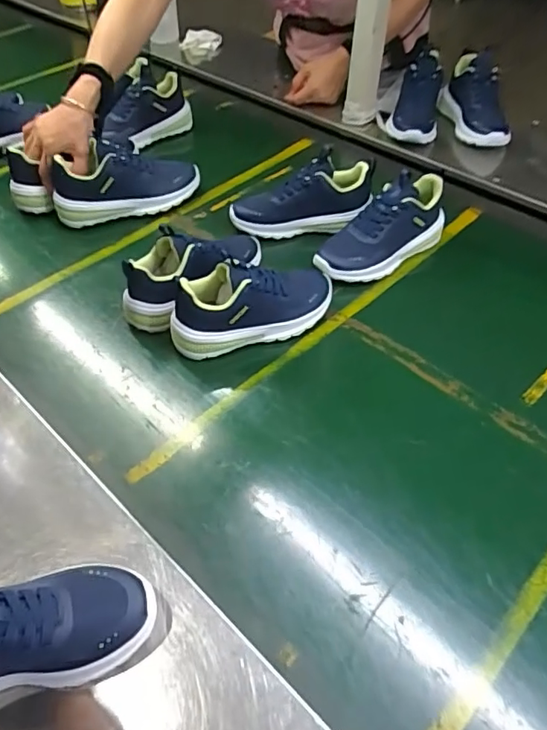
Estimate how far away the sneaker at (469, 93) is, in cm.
95.1
